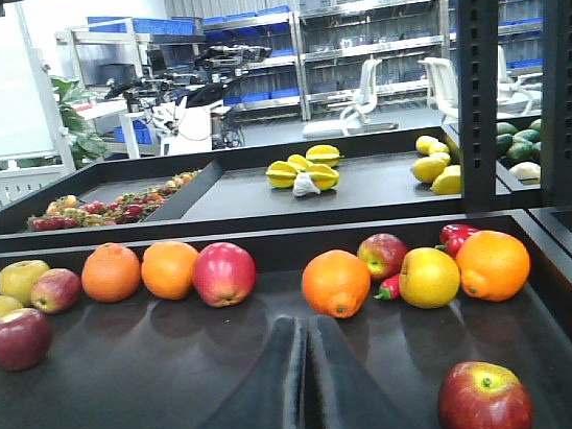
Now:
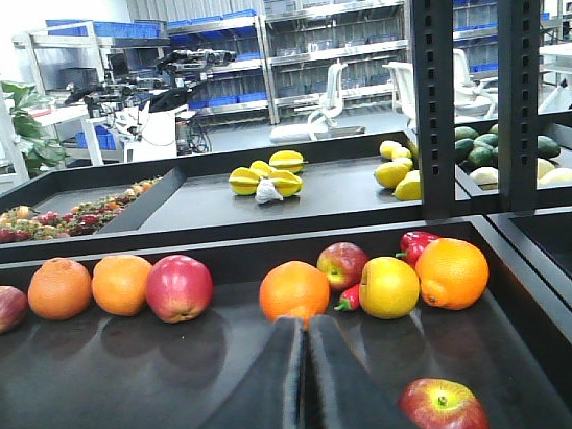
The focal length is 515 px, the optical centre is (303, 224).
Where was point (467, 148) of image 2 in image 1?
[506, 144]
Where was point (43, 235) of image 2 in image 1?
[90, 223]
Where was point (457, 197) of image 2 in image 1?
[497, 192]
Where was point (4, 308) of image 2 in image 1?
[60, 289]
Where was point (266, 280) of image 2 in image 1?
[309, 267]
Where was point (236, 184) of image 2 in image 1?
[273, 177]
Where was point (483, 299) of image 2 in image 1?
[524, 291]
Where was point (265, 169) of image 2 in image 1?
[302, 163]
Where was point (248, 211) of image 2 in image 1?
[286, 203]
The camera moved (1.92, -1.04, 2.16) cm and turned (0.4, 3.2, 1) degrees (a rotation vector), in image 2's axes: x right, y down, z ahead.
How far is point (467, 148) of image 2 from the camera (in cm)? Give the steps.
In image 1: (506, 144)
Lens distortion: small
With the camera's turn undone = (506, 144) rotated by (-0.4, -3.2, -1) degrees = (472, 146)
Shift in x = 472 − 467 = 5 px, too small to triangulate
Estimated depth ≈ 131.4 cm
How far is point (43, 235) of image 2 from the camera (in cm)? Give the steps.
In image 1: (90, 223)
Lens distortion: small
With the camera's turn undone = (90, 223) rotated by (-0.4, -3.2, -1) degrees = (56, 231)
Shift in x = 56 − 43 = 13 px
Pixels from centre = 56 − 303 = -247 px
Depth = (focal length × move right − pixels from centre × move ahead) / shift = (515 × 1.92 − (-247) × 2.16) / 13 = (988.8 − (-533.52)) / 13 = 1522.32 / 13 = 117.1 cm
